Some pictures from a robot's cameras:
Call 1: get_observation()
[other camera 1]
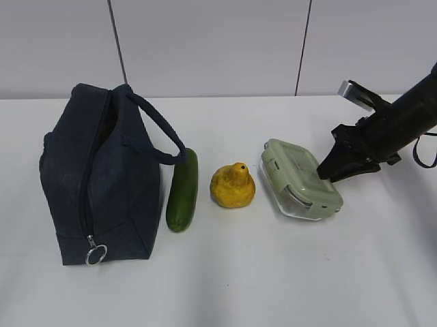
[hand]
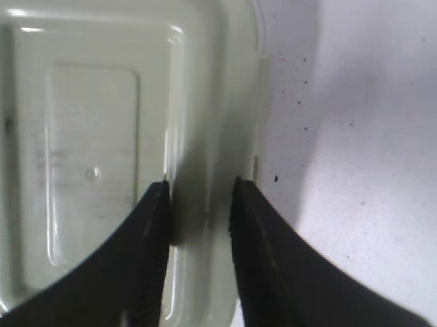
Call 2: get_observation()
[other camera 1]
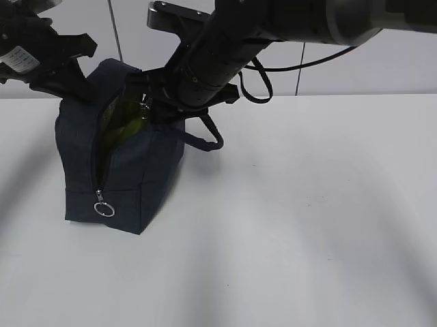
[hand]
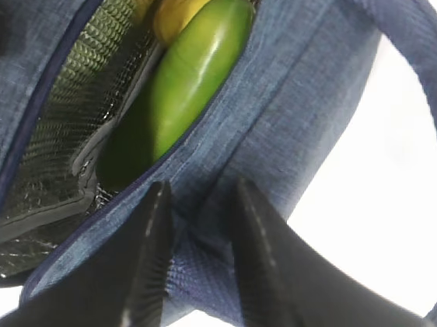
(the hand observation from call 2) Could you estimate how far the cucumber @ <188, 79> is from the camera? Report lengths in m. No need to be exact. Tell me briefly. The depth of the cucumber @ <188, 79> is 0.23 m.
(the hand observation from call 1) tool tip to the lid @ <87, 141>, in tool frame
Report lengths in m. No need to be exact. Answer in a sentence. The gripper-frame move from the fingertips to the lid @ <87, 141> is 0.04 m to the left, 0.02 m up and 0.02 m forward.
